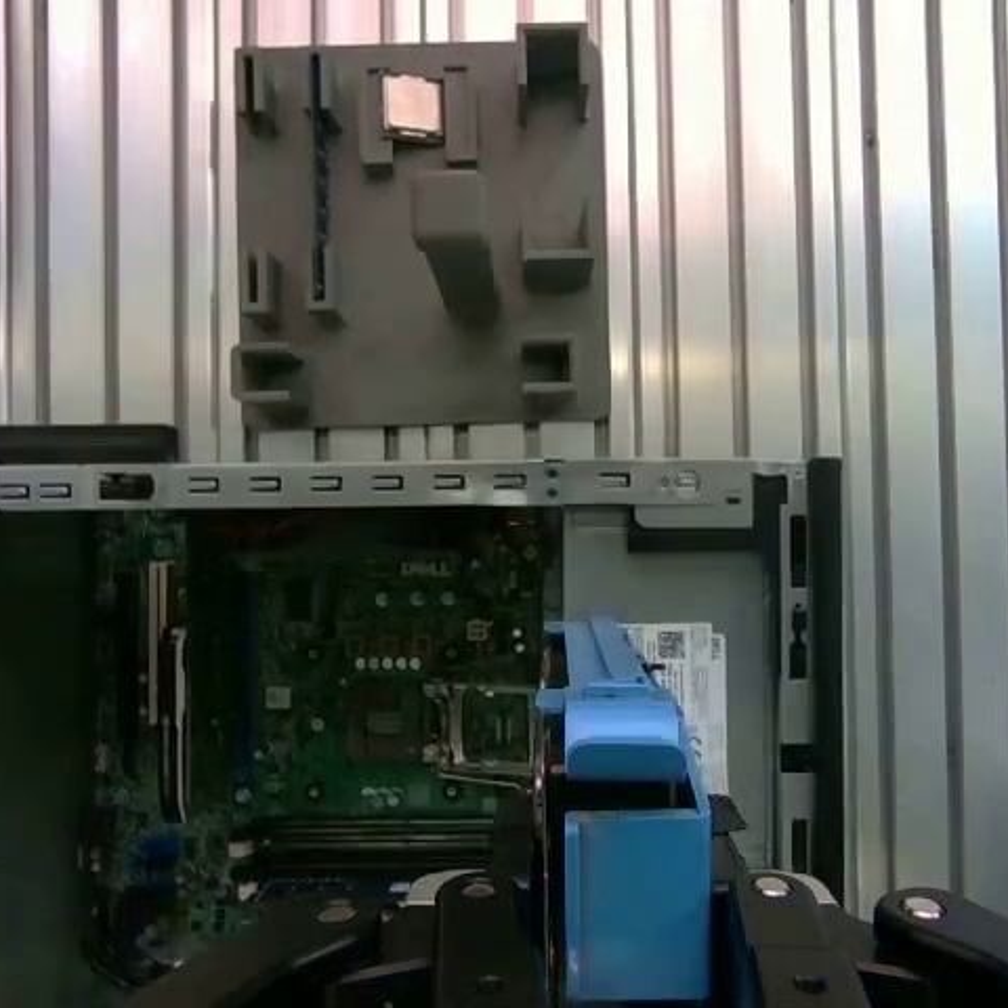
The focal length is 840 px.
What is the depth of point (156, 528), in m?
0.45
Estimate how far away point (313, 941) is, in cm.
10.2
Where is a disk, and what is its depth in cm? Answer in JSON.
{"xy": [624, 838], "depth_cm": 11.9}
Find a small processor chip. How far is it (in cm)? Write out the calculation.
Pixel: (410, 103)
Edges: (412, 76), (412, 137)
Span in pixels = 137 - 76 = 61 px
Actual span ~ 3.5 cm
Depth = focal length * actual span / span in pixels = 840 * 3.5 / 61 = 48.2 cm
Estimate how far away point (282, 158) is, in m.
0.47
